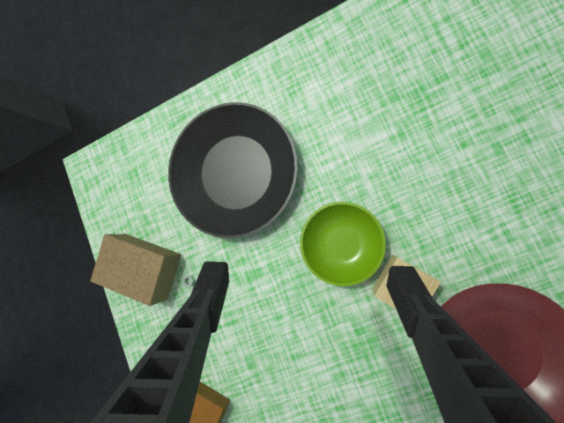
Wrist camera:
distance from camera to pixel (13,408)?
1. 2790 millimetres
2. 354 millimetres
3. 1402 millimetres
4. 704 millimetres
3
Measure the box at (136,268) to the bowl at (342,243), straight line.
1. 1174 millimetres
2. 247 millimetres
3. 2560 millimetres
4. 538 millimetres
2
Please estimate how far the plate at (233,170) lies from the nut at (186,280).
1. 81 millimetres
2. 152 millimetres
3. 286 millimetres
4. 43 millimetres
2
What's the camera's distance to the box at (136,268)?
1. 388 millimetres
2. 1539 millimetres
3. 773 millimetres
1
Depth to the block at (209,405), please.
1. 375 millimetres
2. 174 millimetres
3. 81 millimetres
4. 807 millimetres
1
